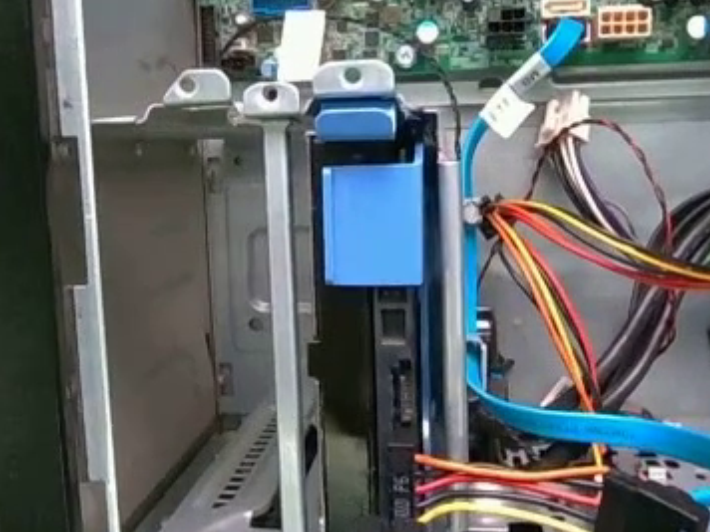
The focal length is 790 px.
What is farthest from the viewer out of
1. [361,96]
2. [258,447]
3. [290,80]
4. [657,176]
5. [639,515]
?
[657,176]

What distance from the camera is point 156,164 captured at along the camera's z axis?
27.2 cm

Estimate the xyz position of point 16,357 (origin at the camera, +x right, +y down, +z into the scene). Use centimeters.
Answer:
(-7.3, 2.0, 16.8)

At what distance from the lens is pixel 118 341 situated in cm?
23.4

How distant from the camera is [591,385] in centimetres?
25.2

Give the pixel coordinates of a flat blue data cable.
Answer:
(645, 431)

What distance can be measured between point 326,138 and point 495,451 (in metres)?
0.162

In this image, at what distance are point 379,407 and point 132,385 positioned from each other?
3.75 inches

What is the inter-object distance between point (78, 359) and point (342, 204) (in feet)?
0.221

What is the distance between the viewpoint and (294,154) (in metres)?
0.178

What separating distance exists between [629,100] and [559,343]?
0.113 metres

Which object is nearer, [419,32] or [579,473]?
[579,473]

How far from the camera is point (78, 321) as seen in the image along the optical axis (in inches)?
6.76

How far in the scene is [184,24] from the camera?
0.302 meters

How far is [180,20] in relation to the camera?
297 millimetres

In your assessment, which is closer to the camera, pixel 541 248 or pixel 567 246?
pixel 567 246

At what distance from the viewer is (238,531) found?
0.220 m

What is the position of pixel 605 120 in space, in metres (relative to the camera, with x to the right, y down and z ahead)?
(0.097, -0.057, 0.306)

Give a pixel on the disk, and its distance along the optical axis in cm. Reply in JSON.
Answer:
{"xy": [399, 383], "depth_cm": 18.1}
